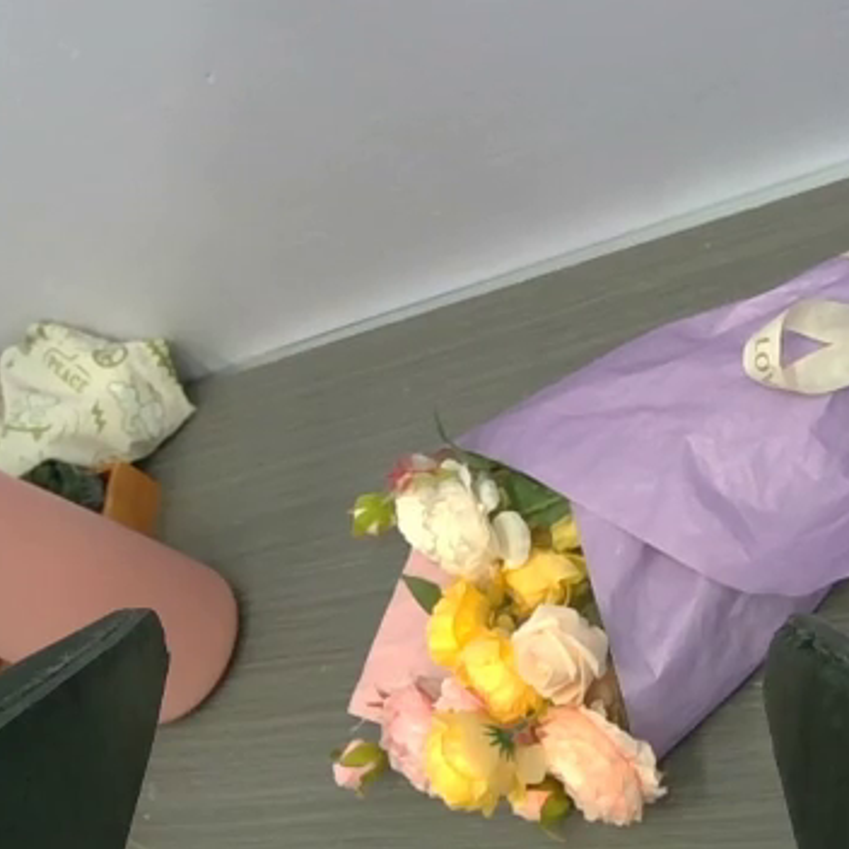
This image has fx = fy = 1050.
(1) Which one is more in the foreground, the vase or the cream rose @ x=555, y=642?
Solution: cream rose
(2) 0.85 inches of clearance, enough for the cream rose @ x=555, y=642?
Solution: no
